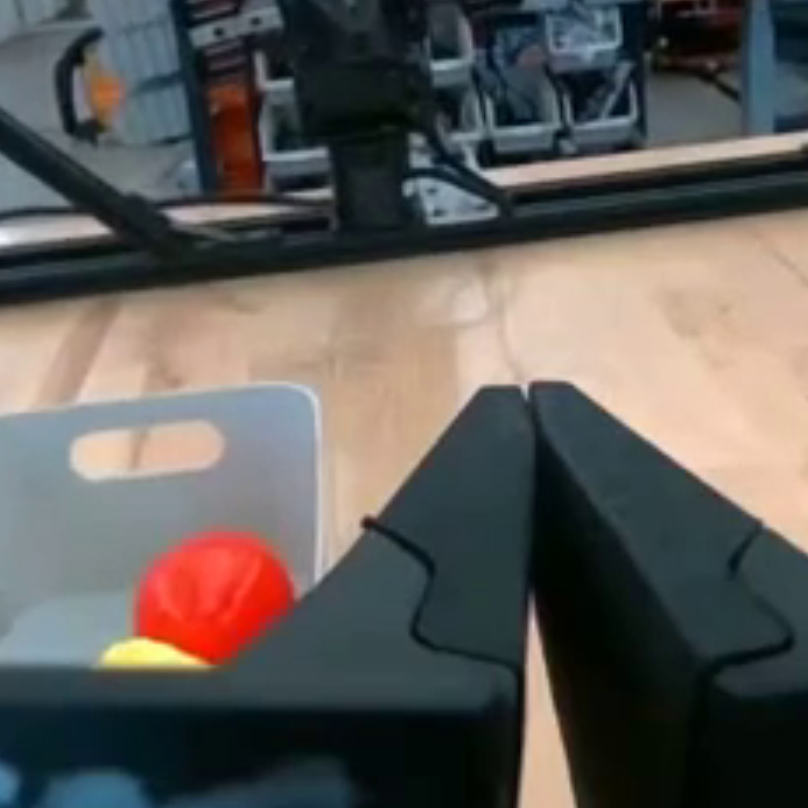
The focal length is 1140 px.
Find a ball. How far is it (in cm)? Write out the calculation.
Location: (215, 592)
Edges: (155, 640), (266, 549)
Size in the image = √((266 − 155)² + (640 − 549)²) = 144 px
Real size ≈ 4.6 cm
Distance = focal length × real size / size in the image = 1140 × 4.6 / 144 = 36.4 cm
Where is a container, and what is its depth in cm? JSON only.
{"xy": [29, 529], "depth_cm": 42.0}
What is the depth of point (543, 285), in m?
0.705
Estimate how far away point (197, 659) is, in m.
0.348
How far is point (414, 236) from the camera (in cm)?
77.3
